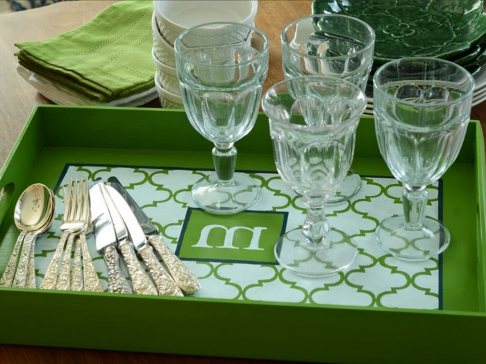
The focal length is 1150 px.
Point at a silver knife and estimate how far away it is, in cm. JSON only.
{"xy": [159, 244], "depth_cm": 112.9}
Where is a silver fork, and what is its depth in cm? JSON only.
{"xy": [83, 249], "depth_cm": 112.7}
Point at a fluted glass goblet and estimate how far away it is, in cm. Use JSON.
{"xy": [419, 143], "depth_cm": 106.3}
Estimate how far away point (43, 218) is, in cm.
116.5
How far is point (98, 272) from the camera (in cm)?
110.7
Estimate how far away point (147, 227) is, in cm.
115.1
